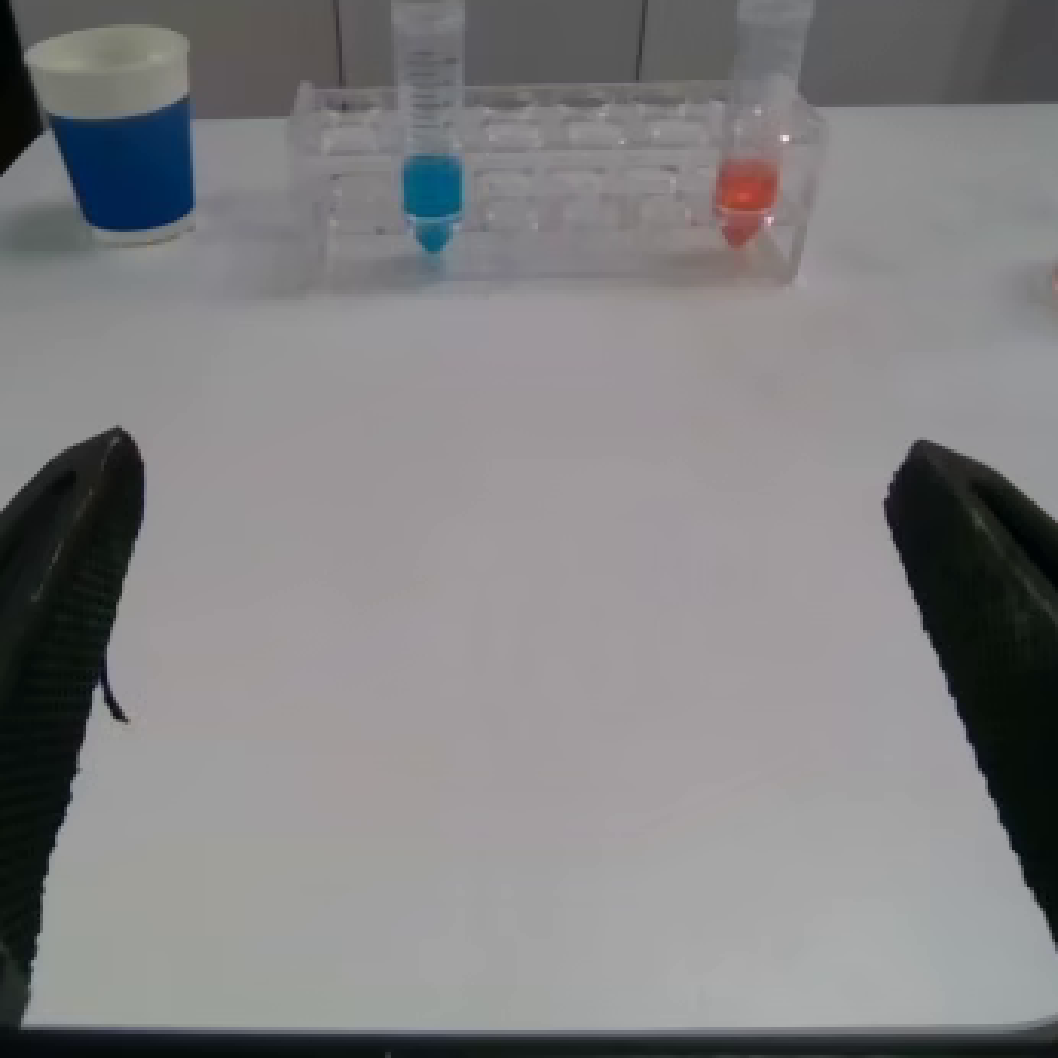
To grasp the white-and-blue paper cup, what opening width is needed?
A: 6.3 cm
B: 13.6 cm
C: 2.9 cm
D: 29.4 cm

A: 6.3 cm

What's the distance from my viewpoint to the white-and-blue paper cup?
A: 6.6 cm
B: 23.9 cm
C: 45.3 cm
D: 12.6 cm

C: 45.3 cm

Report the longest visible dimension of the white-and-blue paper cup.
A: 6.8 cm
B: 26.6 cm
C: 10.7 cm
D: 16.8 cm

C: 10.7 cm

